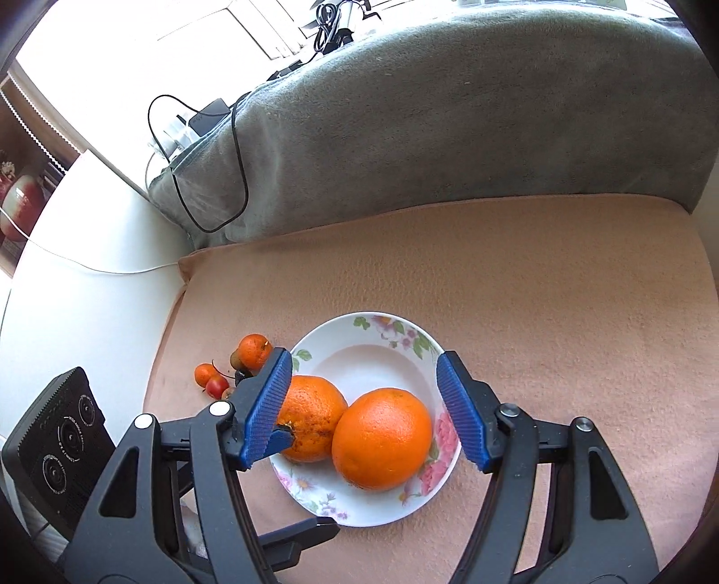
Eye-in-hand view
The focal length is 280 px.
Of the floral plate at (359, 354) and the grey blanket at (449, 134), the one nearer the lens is the grey blanket.
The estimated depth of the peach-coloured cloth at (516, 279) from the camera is 21 cm.
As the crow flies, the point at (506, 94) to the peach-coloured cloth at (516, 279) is 15 cm.
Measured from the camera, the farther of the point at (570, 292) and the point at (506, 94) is the point at (570, 292).
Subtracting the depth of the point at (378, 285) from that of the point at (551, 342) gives -11 cm.
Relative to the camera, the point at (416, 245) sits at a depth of 27 cm.
